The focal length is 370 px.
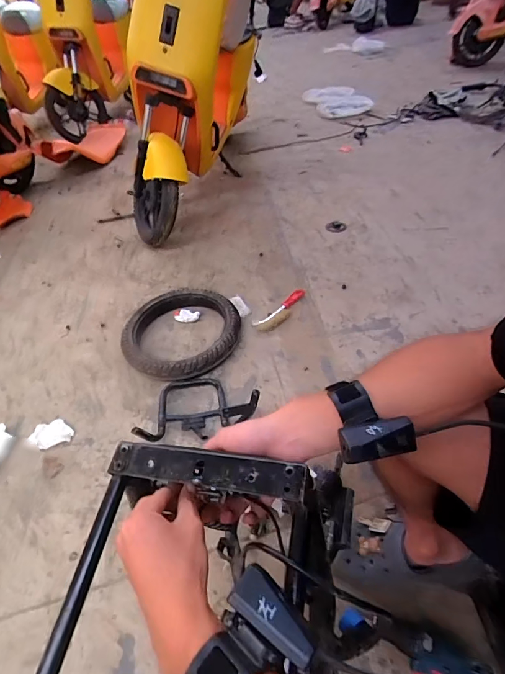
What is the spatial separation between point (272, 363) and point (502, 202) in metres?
1.295

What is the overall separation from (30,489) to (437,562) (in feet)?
2.865

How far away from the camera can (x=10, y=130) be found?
1773mm

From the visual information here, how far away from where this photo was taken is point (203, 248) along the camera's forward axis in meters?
1.517

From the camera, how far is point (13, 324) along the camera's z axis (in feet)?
4.196

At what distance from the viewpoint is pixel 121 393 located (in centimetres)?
104.6

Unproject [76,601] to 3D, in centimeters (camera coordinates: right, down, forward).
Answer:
(-16.8, 25.2, 35.4)

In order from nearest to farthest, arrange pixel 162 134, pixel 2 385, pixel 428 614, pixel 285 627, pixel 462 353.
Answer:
pixel 285 627 < pixel 462 353 < pixel 428 614 < pixel 2 385 < pixel 162 134

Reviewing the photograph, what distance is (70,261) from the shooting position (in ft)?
5.031

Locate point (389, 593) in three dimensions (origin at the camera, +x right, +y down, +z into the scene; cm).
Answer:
(24.3, 45.5, 66.1)

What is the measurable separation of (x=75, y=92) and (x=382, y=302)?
2.331 metres

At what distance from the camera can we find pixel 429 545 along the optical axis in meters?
0.608

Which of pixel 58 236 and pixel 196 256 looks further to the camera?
pixel 58 236

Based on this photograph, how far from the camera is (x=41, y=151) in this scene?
1971 mm

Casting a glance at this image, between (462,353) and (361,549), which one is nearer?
(462,353)

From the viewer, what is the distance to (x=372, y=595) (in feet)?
2.175

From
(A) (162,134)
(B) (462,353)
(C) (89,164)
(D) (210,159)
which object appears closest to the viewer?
(B) (462,353)

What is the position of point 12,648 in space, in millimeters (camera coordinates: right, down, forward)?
(-437, 566, 675)

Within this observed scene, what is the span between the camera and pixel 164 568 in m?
0.288

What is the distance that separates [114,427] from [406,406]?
803 millimetres

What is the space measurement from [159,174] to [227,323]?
24.10 inches

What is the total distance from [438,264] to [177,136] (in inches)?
43.26

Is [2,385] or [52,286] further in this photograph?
[52,286]
